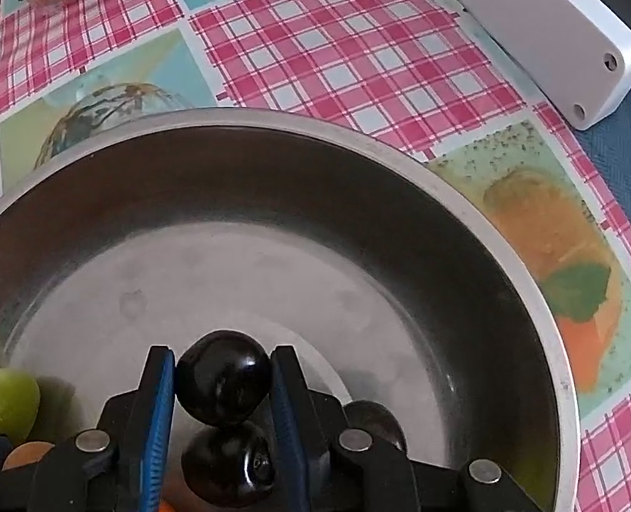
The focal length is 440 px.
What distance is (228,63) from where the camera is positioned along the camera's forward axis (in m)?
0.183

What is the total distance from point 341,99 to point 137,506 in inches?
6.40

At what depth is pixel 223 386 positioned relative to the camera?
0.349 feet

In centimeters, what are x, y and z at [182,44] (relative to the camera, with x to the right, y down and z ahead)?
(-6.1, -10.5, 18.8)

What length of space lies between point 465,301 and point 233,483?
0.085 meters

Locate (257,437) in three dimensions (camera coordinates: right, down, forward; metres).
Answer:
(-0.015, 0.051, 0.114)

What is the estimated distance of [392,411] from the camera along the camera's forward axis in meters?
0.132

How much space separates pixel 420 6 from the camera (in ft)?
0.631

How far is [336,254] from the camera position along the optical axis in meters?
0.147

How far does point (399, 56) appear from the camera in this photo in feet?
0.596

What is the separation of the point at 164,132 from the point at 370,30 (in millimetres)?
114

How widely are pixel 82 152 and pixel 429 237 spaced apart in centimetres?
11.9

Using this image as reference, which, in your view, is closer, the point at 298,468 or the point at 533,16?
the point at 298,468

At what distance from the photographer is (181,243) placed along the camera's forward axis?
0.499ft

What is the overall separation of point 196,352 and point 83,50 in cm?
18.4

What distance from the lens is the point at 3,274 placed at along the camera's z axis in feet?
0.441

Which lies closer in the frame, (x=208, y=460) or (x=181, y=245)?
(x=208, y=460)

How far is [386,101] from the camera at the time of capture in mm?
174

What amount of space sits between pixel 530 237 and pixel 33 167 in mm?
218

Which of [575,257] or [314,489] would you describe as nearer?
[314,489]

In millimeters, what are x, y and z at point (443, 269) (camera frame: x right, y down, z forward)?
(39, 4, 129)

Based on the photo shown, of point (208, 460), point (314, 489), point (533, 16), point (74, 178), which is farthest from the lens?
point (533, 16)

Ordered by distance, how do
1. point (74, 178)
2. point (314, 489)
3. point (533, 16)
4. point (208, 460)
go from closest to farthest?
point (314, 489), point (208, 460), point (74, 178), point (533, 16)
